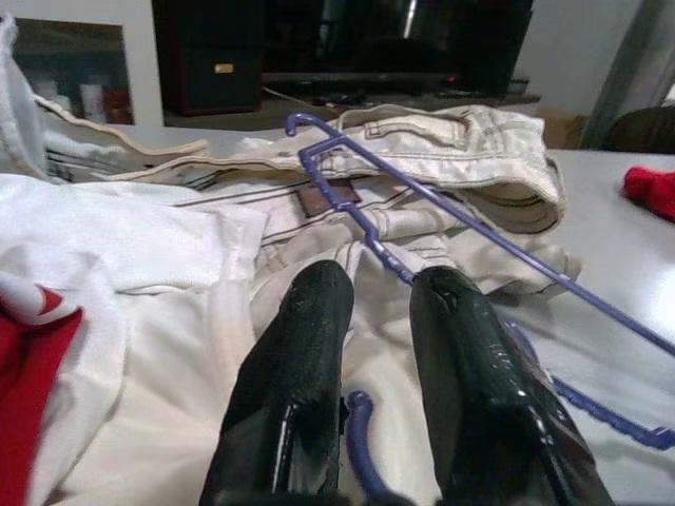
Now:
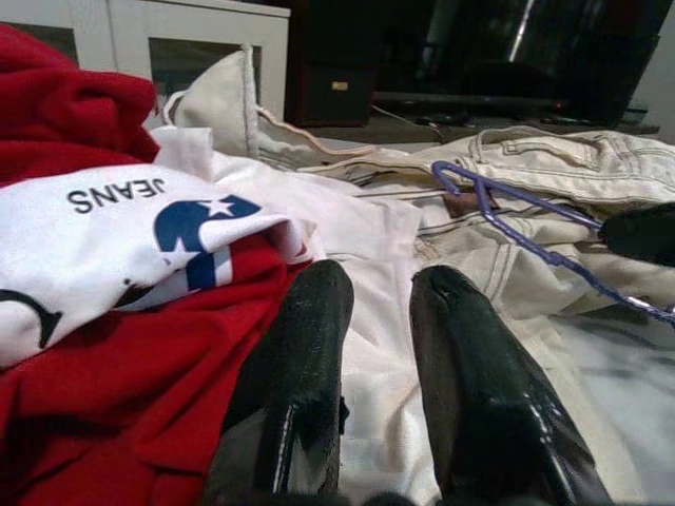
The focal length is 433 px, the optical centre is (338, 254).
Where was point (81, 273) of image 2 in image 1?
out of view
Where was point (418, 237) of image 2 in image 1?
[262, 247]
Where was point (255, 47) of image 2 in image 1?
[113, 27]
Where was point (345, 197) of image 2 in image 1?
[164, 209]
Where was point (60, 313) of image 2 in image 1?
out of view
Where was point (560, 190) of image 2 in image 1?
[423, 176]
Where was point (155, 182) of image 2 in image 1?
out of view
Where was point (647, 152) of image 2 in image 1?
[510, 126]
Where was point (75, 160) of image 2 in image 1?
out of view
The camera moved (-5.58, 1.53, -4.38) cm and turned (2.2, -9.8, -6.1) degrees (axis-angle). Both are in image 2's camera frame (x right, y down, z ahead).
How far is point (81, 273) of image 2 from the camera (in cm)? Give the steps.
In image 1: out of view, so can't triangulate
Depth ≈ 12.2 cm
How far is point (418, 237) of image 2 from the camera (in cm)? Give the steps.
In image 1: (262, 247)
Lens distortion: small
With the camera's turn undone = (262, 247) rotated by (-2.2, 9.8, 6.1) degrees = (337, 260)
Shift in x = 337 - 418 = -81 px
Pixels from centre = 337 - 338 = -1 px
Depth = (focal length * move right - pixels from centre * move ahead) / shift = (433 * (-5.58) - (-1) * (-4.38)) / (-81) = (-2416.14 - 4.38) / (-81) = -2420.52 / (-81) = 29.9 cm
